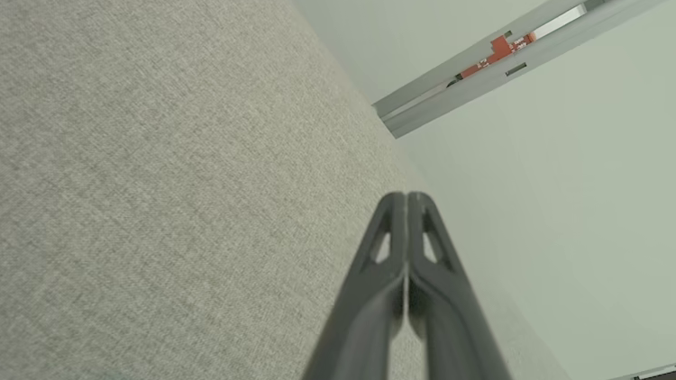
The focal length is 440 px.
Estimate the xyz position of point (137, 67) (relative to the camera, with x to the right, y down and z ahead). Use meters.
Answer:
(-0.091, -0.056, 0.212)

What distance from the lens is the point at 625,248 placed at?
84.7cm

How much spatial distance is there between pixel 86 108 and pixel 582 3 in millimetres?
675

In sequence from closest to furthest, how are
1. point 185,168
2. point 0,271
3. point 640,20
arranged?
point 0,271 < point 185,168 < point 640,20

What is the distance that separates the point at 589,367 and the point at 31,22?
4.345ft

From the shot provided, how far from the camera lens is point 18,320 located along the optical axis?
14.2 cm

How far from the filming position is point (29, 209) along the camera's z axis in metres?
0.155

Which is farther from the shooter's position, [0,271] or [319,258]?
[319,258]

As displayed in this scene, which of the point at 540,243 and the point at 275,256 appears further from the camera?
the point at 540,243

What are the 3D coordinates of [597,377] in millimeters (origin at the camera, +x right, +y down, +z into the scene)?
(705, 515, 1117)

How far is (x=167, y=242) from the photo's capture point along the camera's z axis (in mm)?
187

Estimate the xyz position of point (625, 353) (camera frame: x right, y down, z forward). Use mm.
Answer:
(736, 423, 1042)

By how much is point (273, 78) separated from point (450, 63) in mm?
484

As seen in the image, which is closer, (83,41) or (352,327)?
(352,327)

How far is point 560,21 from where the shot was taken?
629 mm

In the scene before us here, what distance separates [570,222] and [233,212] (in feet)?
2.641

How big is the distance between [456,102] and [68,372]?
2.252 ft

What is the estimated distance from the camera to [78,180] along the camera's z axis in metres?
0.171

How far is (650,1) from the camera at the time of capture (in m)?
0.578

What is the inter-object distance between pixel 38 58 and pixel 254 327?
138 mm

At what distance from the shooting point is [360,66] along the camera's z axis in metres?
0.740

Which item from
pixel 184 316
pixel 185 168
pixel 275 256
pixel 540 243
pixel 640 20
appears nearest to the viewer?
pixel 184 316

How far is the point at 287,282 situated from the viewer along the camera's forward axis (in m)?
0.228
